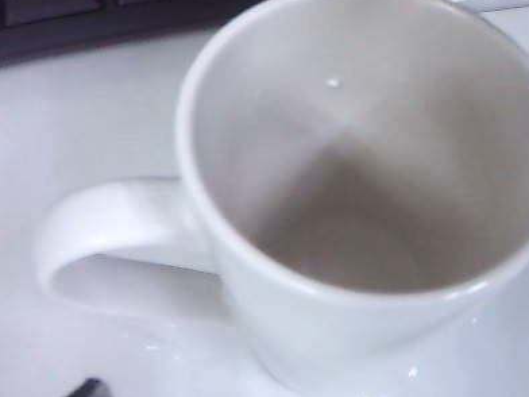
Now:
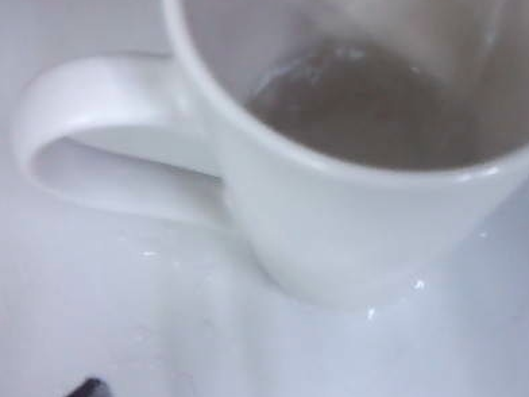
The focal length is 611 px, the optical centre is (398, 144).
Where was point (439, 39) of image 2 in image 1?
[424, 145]
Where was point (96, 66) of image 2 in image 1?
[112, 192]
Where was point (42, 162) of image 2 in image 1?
[60, 279]
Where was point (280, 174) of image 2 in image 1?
[276, 296]
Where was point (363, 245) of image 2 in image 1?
[354, 350]
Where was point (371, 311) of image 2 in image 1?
out of view
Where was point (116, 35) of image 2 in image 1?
[125, 134]
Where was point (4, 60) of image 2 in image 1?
[20, 161]
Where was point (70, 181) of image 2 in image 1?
[83, 292]
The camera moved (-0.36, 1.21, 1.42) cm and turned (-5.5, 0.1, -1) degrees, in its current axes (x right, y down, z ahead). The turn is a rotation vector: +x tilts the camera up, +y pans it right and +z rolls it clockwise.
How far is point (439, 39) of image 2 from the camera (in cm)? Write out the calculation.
Match in image 1: (424, 145)
Lens distortion: small
Without the rotation = (424, 145) rotated by (5.5, -0.1, 1) degrees = (424, 87)
Disparity in y = 87 − 39 = 48 px
Pixels from centre = 87 − 144 = -57 px
Depth = (focal length × move down − pixels from centre × move ahead) / disparity = (611 × 1.21 − (-57) × 1.42) / 48 = (739.31 − (-80.94)) / 48 = 820.25 / 48 = 17.1 cm
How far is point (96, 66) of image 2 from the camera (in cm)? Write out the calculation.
Match in image 1: (112, 192)
Lens distortion: small
Without the rotation = (112, 192) rotated by (5.5, -0.1, 1) degrees = (111, 128)
Disparity in y = 128 − 66 = 62 px
Pixels from centre = 128 − 144 = -16 px
Depth = (focal length × move down − pixels from centre × move ahead) / disparity = (611 × 1.21 − (-16) × 1.42) / 62 = (739.31 − (-22.72)) / 62 = 762.03 / 62 = 12.3 cm
